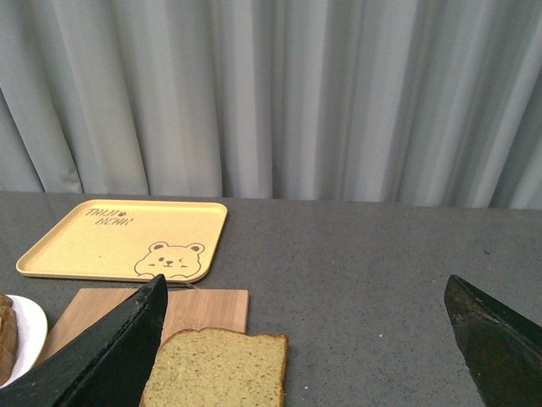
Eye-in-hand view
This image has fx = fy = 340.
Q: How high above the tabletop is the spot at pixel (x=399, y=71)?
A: 26.3 cm
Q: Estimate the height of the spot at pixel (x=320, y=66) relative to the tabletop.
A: 26.8 cm
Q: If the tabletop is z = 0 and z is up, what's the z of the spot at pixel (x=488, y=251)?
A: 0.0 cm
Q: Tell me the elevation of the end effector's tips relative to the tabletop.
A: 27.7 cm
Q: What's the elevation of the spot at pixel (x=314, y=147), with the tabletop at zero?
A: 11.6 cm
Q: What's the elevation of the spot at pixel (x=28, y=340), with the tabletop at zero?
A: 2.0 cm
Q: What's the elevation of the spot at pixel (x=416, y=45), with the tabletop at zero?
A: 30.4 cm
